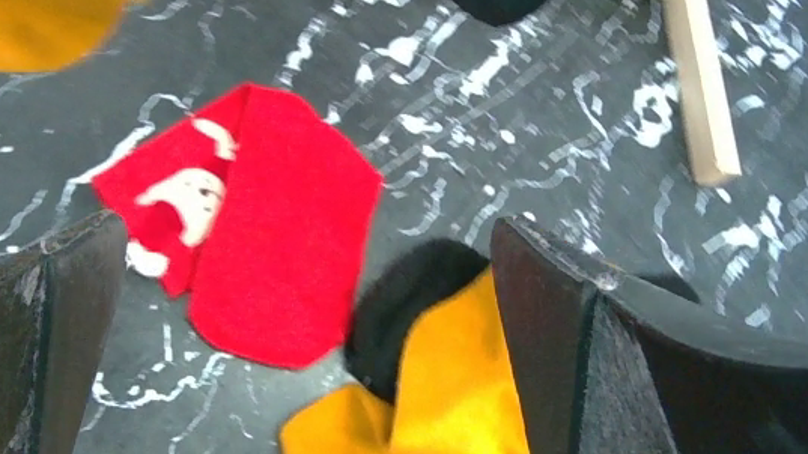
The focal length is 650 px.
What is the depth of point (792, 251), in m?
0.38
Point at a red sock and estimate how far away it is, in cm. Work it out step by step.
Location: (279, 272)
Opposite edges: (253, 360), (324, 122)
Size in the image = sqrt((324 - 253)**2 + (360 - 122)**2) = 248 px
True size ~ 12.8 cm
Distance = focal length * true size / size in the image = 650 * 12.8 / 248 = 33.5 cm
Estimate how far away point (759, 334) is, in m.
0.08
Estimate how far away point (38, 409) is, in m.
0.10
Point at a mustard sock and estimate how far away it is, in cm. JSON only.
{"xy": [438, 451], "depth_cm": 27.1}
